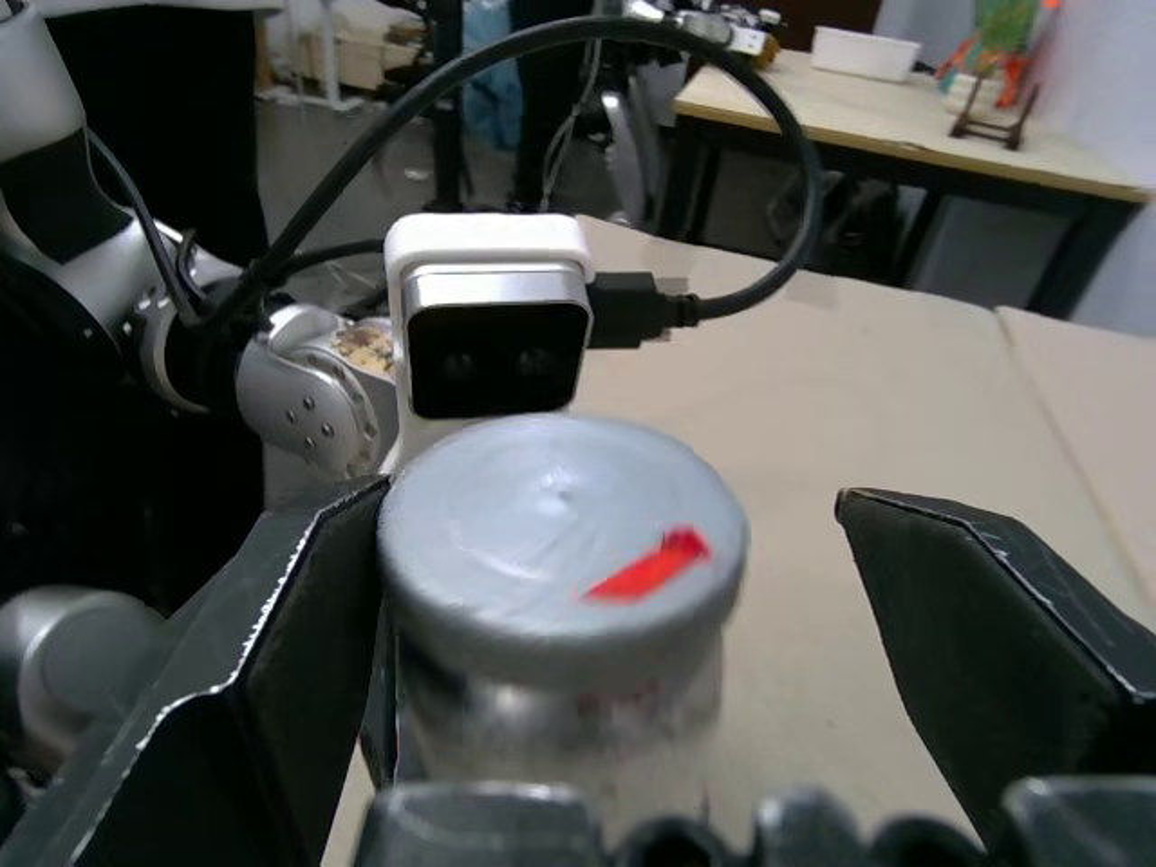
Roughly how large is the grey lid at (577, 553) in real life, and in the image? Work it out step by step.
Actual size ≈ 4.2 cm
Endpoints: (378, 531), (740, 572)
Size in the image = √((740 − 378)² + (572 − 531)²) = 364 px
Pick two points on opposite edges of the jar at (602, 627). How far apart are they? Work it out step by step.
Actual size ≈ 3.8 cm
Endpoints: (388, 593), (721, 646)
Size in the image = √((721 − 388)² + (646 − 593)²) = 337 px
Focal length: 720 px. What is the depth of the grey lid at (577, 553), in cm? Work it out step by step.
Distance from the camera = focal length × actual size / size in the image = 720 × 4.2 / 364 = 8.3 cm
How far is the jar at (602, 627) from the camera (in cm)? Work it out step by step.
Distance from the camera = focal length × actual size / size in the image = 720 × 3.8 / 337 = 8.1 cm
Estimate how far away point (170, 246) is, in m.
0.295
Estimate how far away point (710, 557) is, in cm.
8.2
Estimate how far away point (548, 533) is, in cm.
8.3
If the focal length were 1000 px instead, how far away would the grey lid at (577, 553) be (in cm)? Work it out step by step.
Distance from the camera = focal length × actual size / size in the image = 1000 × 4.2 / 364 = 11.5 cm
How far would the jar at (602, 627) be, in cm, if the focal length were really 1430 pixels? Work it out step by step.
Distance from the camera = focal length × actual size / size in the image = 1430 × 3.8 / 337 = 16.1 cm
